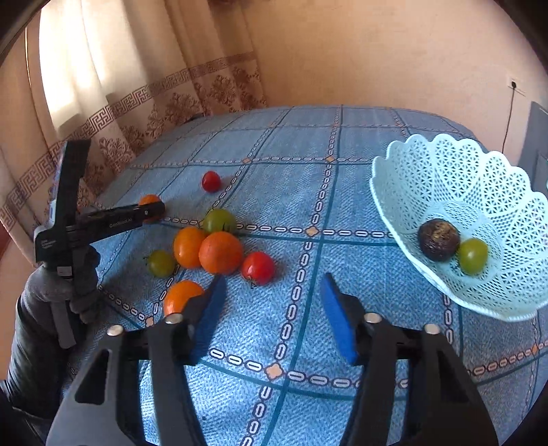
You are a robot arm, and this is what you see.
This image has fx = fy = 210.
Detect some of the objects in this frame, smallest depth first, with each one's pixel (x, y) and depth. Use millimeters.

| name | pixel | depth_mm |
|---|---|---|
| dark brown round fruit | [439, 240] | 127 |
| orange fruit | [177, 295] | 146 |
| red tomato | [258, 268] | 163 |
| orange fruit | [221, 252] | 170 |
| orange fruit | [187, 243] | 186 |
| green tomato | [161, 263] | 188 |
| green tomato | [218, 220] | 200 |
| red tomato | [211, 181] | 270 |

